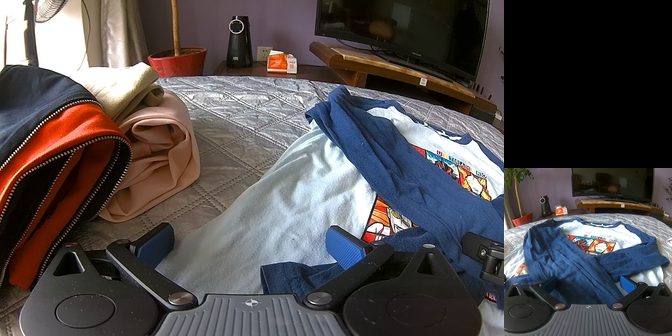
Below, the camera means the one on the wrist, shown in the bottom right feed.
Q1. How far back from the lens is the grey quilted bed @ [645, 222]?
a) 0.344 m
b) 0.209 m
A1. a

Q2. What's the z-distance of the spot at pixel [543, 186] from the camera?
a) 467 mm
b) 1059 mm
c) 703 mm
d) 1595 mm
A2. b

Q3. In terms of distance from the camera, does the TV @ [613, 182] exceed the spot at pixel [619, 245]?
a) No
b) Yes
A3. b

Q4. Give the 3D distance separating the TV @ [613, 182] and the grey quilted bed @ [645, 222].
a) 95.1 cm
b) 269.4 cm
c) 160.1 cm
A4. a

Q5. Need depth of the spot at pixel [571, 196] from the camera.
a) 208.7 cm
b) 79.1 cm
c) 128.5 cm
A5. c

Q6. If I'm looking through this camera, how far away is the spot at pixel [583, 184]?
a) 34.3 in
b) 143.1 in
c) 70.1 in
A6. a

